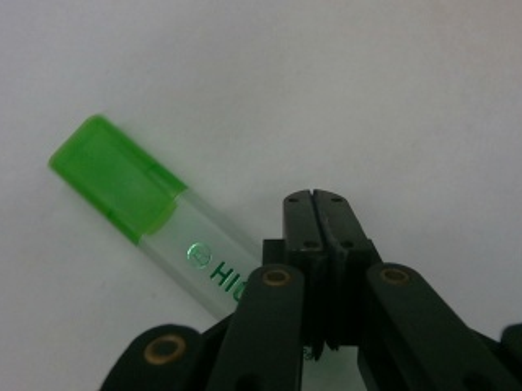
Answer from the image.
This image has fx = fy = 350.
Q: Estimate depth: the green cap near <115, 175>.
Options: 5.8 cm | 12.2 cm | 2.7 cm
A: 12.2 cm
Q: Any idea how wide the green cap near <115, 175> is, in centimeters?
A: 2.4 cm.
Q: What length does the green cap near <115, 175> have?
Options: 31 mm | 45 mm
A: 45 mm
